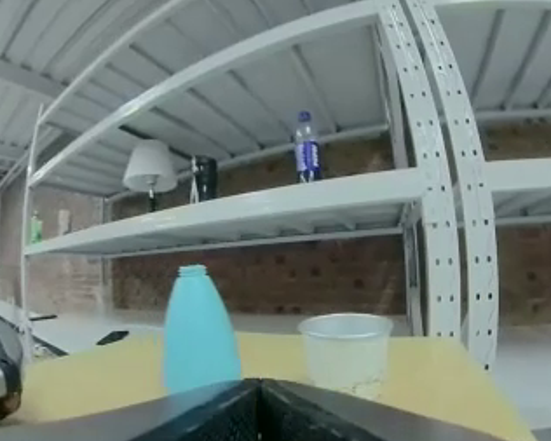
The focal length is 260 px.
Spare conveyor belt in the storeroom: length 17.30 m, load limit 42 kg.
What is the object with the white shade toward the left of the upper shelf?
It is a small table lamp.
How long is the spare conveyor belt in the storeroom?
The spare conveyor belt is 17.30 m long.
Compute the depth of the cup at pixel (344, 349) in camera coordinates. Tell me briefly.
18.3 cm or so.
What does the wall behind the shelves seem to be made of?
Brick
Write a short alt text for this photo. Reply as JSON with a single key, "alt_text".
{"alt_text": "A light blue bottle and a white tub on a yellow surface, with white metal shelving behind them."}
